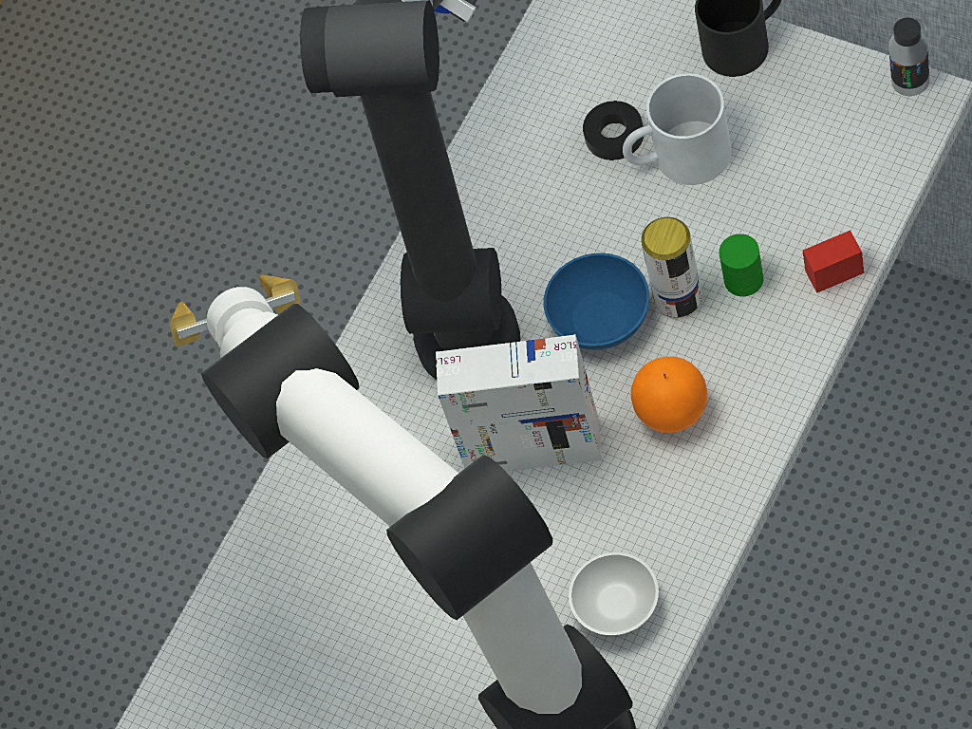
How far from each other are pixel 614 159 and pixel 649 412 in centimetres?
36.3

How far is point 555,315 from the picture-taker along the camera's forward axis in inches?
130.93

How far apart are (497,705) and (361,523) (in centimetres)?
38.7

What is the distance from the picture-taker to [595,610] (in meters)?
3.168

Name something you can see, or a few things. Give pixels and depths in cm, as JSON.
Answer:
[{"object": "bowl", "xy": [597, 300], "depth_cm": 334.7}]

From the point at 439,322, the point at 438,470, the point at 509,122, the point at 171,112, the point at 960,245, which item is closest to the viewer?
the point at 438,470

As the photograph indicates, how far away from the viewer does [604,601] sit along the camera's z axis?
3171mm

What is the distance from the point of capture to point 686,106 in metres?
3.412

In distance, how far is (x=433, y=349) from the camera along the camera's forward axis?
3.314 metres

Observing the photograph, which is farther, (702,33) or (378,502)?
(702,33)

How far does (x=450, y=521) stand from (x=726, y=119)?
0.811 metres

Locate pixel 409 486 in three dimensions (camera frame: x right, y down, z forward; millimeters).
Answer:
(-70, 112, 2781)

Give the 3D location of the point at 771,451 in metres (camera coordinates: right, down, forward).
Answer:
(0.305, 0.093, 3.228)

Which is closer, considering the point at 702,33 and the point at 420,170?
the point at 420,170

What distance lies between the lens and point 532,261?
3389 millimetres

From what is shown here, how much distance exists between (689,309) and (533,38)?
42.5 centimetres

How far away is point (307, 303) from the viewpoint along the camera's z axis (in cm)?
429.7

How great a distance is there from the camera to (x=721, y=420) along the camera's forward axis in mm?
3255
